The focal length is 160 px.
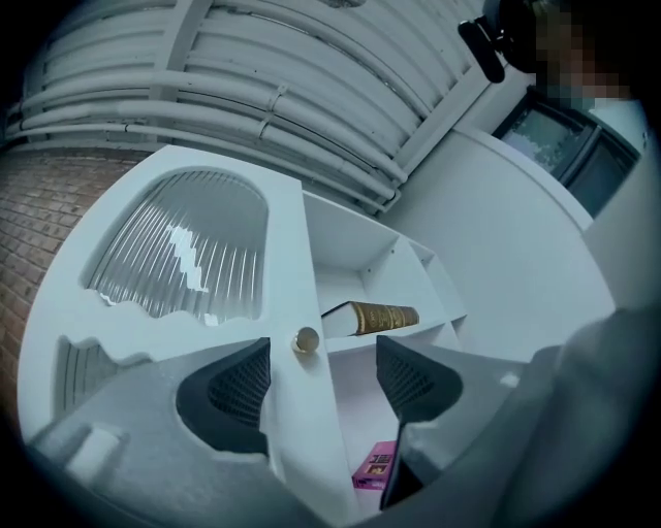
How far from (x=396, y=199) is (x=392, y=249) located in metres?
0.788

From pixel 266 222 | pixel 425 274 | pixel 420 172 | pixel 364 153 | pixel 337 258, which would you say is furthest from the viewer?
pixel 420 172

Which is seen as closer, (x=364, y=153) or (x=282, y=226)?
(x=282, y=226)

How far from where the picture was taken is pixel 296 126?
91.5 cm

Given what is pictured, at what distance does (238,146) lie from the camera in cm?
65.4

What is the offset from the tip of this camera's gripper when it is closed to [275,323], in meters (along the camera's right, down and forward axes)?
(-0.056, 0.002, 0.020)

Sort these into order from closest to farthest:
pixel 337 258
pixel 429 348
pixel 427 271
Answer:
pixel 429 348, pixel 337 258, pixel 427 271

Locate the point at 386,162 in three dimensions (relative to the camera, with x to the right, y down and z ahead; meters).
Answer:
(0.366, -0.633, 0.864)

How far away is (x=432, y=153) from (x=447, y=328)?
1.412 metres

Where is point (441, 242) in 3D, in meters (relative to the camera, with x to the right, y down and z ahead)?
(0.769, -0.129, 0.934)

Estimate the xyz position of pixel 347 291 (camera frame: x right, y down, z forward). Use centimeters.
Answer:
(6.8, 11.1, 57.3)

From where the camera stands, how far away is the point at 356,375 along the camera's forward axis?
1.268 feet

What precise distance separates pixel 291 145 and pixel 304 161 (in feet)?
0.568

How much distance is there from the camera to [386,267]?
1.847 ft

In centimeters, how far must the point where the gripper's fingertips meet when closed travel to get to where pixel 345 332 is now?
10.1

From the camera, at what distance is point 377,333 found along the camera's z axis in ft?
0.680

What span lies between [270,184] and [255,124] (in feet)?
2.253

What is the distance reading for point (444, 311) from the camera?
37.5cm

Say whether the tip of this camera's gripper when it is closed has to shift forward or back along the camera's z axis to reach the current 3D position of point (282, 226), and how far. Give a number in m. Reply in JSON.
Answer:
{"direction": "forward", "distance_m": 0.100}

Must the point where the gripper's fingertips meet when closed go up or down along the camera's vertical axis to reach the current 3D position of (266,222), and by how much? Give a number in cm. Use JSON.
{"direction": "up", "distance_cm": 10.7}

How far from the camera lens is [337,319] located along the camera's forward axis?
218mm

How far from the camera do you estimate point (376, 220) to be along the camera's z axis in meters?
1.440

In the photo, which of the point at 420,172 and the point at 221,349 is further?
the point at 420,172

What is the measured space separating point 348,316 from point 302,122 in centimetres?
90.8

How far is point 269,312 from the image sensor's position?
0.133m

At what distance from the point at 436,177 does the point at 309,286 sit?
137.2 centimetres

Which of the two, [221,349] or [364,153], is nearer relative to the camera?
[221,349]
